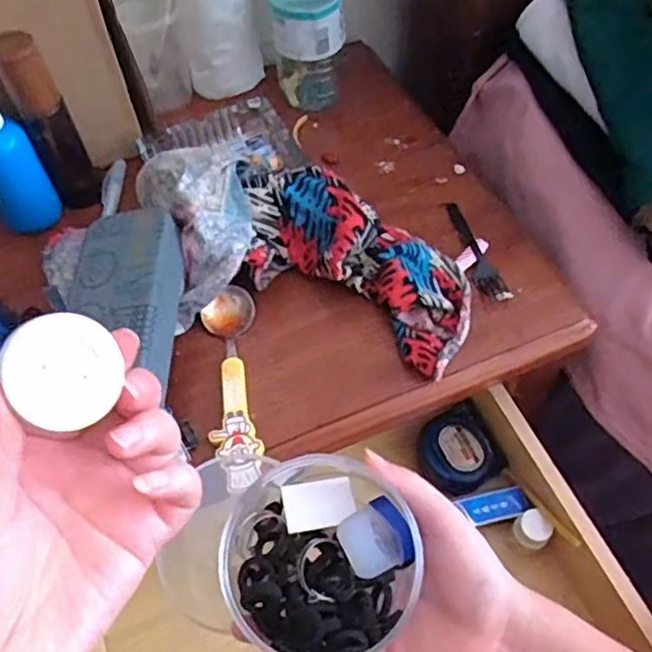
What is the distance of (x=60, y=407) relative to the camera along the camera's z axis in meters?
0.220

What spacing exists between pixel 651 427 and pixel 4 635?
1.596ft

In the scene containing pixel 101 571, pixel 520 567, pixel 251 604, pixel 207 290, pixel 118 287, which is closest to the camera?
pixel 101 571

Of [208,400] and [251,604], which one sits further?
[208,400]

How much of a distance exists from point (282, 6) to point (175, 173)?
187 mm

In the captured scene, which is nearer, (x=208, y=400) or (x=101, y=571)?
(x=101, y=571)

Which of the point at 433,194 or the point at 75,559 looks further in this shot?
the point at 433,194

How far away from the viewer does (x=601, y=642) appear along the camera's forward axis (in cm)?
32.4

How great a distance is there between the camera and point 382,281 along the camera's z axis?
1.552 feet

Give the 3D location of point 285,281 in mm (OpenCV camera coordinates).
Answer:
(-31, -34, 499)

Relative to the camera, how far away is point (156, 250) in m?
0.433

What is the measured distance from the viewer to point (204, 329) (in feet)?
1.566

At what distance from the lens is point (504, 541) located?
53.8 cm

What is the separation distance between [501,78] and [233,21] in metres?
0.248

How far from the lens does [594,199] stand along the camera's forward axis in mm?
528

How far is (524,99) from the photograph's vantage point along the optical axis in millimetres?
581

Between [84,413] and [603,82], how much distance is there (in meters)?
0.461

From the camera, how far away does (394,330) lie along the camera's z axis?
47.0cm

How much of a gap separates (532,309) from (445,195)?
0.128 meters

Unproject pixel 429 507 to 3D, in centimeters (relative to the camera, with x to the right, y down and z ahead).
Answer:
(5.6, 9.7, 34.7)

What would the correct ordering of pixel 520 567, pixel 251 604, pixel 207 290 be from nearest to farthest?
1. pixel 251 604
2. pixel 207 290
3. pixel 520 567

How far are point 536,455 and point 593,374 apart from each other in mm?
108

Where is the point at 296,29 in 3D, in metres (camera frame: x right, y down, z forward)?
(-0.025, -0.247, 0.541)
